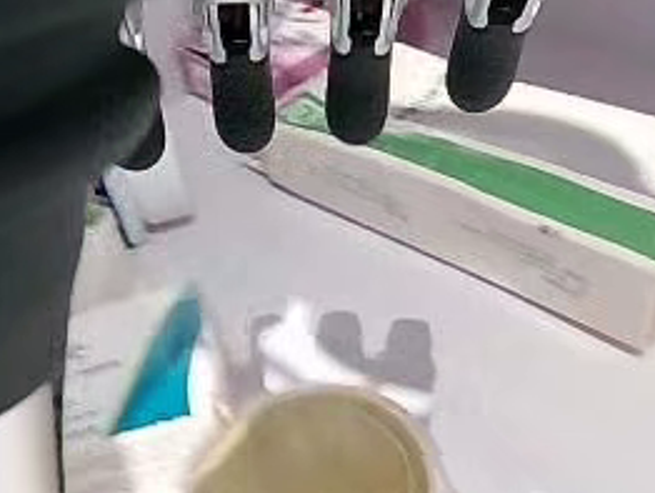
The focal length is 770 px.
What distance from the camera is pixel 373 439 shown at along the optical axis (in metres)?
0.127

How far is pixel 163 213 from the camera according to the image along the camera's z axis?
286mm

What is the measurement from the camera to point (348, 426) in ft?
0.424

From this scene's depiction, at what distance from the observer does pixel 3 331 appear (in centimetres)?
5.0
